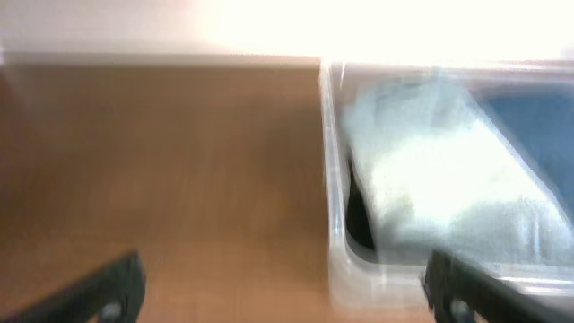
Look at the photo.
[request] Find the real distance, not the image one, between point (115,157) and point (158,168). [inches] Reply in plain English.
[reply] The actual distance between point (115,157) and point (158,168) is close to 2.7 inches.
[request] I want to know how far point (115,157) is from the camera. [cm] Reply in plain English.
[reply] Along the camera's viewing axis, point (115,157) is 41.9 centimetres out.
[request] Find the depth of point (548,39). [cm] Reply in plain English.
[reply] Point (548,39) sits 62.4 centimetres from the camera.
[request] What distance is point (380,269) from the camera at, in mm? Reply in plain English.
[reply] The camera sees point (380,269) at a depth of 247 millimetres.
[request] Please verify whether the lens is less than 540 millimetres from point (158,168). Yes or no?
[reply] Yes.
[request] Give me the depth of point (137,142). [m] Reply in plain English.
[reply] In camera coordinates, point (137,142) has a depth of 0.441 metres.
